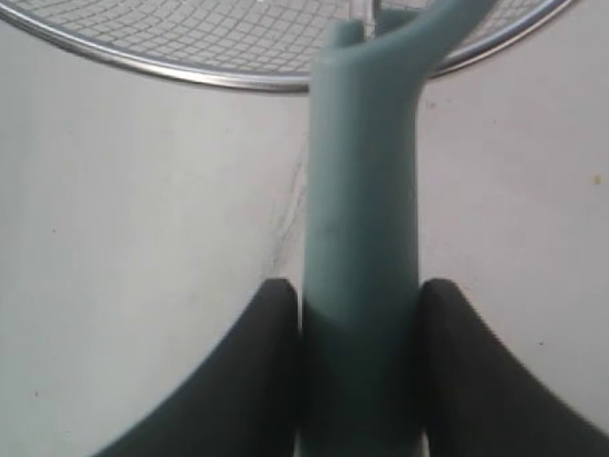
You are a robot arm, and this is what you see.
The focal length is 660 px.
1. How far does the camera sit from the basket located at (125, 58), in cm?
~22.5 centimeters.
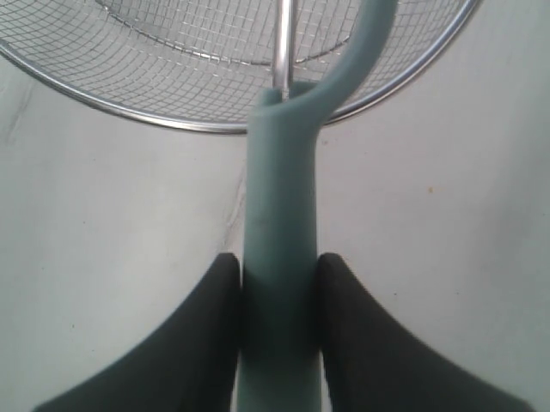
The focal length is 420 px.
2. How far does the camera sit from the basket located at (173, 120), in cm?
~21.3 centimeters.
